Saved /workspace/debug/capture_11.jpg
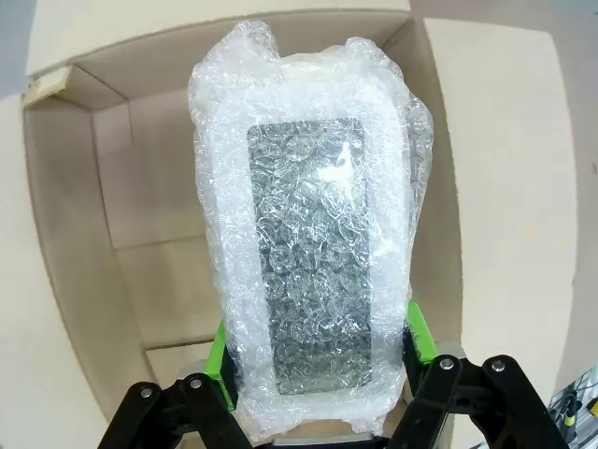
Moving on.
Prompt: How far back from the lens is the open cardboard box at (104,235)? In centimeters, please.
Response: ~24.8 cm

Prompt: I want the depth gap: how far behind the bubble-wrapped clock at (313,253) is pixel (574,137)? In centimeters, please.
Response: ~20.6 cm

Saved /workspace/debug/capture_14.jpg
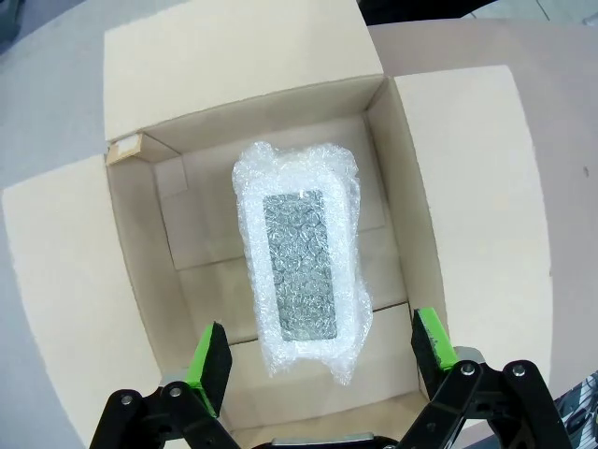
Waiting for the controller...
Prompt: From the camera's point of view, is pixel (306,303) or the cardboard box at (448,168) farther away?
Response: the cardboard box at (448,168)

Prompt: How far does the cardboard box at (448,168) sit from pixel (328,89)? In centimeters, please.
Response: ~11.7 cm

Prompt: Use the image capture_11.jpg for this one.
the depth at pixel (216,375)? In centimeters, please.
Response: ~10.3 cm

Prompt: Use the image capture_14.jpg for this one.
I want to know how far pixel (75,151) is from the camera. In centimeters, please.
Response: ~119.2 cm

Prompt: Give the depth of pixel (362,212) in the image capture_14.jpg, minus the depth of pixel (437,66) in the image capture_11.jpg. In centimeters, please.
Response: 18.4 cm

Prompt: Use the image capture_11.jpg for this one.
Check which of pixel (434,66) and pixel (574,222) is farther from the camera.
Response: pixel (574,222)

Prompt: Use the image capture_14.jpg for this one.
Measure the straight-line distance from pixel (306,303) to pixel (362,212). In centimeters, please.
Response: ~16.7 cm

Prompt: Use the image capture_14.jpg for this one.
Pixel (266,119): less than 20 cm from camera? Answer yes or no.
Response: no

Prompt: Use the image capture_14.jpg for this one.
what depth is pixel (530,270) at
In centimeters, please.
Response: ~25.9 cm

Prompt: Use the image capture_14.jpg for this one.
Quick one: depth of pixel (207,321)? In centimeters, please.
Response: ~36.3 cm

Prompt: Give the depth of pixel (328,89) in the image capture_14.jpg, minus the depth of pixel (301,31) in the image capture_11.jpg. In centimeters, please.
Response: 7.4 cm

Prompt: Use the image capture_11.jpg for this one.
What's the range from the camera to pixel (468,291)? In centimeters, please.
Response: ~19.9 cm

